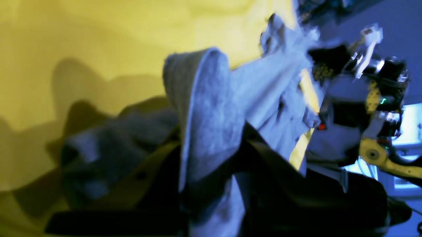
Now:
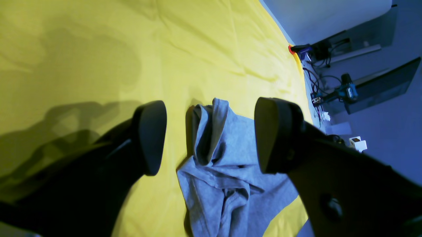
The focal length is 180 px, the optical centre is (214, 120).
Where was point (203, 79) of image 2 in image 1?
[88, 70]
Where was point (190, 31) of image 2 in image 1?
out of view
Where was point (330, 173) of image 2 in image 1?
on the gripper
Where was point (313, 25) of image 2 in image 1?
out of view
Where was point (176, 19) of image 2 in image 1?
out of view
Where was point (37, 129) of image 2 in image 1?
out of view
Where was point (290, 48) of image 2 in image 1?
out of view
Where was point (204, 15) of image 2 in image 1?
out of view
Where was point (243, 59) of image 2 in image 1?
out of view
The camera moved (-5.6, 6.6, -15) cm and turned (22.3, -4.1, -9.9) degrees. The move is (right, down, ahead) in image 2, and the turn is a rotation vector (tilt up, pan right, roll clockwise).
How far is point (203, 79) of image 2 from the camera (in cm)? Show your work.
Same point in image 1: (88, 70)
Lens distortion: small
Without the rotation = (88, 70) rotated by (-22.3, 4.1, 9.9) degrees = (115, 124)
Shift in x = 115 - 203 = -88 px
Pixels from centre = 115 - 214 = -99 px
Depth = (focal length × move right - pixels from centre × move ahead) / shift = (180 × (-5.6) - (-99) × (-15)) / (-88) = (-1008 - 1485) / (-88) = -2493 / (-88) = 28.3 cm
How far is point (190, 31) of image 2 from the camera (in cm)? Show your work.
Same point in image 1: out of view, so can't triangulate
Depth by eye ≈ 28.1 cm
